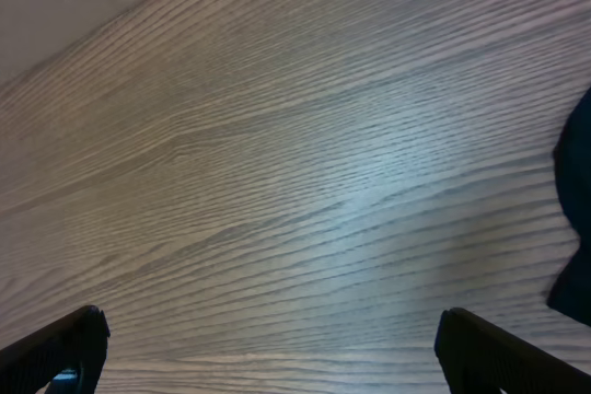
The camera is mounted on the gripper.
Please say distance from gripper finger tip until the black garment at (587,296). 24.8 cm
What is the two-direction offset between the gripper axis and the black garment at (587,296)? 20.6 cm to the right, 8.4 cm down
